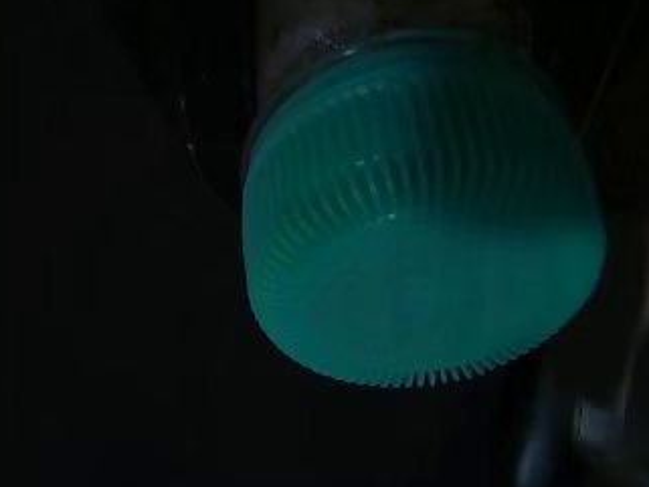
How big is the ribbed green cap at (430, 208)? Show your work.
True span ≈ 3.0 cm
Edge pixels: (245, 261), (585, 164)
Span in the image = √((585 - 245)² + (261 - 164)²) = 354 px
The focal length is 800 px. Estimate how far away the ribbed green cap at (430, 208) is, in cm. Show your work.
Depth = focal length · true span / span in the image = 800 · 3.0 / 354 = 6.8 cm
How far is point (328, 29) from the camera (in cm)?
6.8
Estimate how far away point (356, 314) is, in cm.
7.2
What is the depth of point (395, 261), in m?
0.065
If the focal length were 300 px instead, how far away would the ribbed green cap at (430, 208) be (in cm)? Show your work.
Depth = focal length · true span / span in the image = 300 · 3.0 / 354 = 2.5 cm
